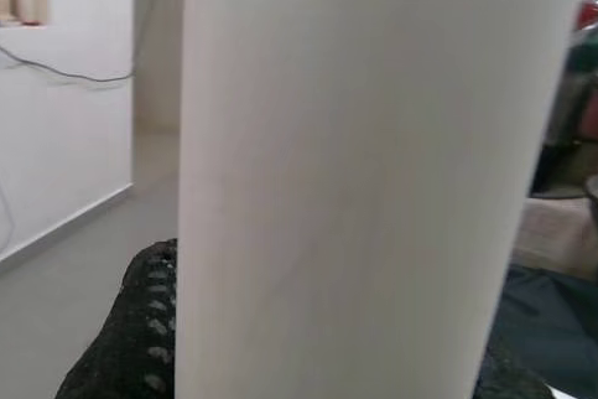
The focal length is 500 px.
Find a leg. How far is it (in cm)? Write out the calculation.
Pixel: (363, 228)
Endpoints: (178, 222), (515, 230)
Size in the image = sqrt((515 - 178)^2 + (230 - 222)^2) = 337 px
True size: about 4.2 cm
Depth = focal length * true size / size in the image = 500 * 4.2 / 337 = 6.2 cm
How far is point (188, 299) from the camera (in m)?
0.062
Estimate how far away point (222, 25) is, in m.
0.055
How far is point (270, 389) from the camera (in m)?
0.059
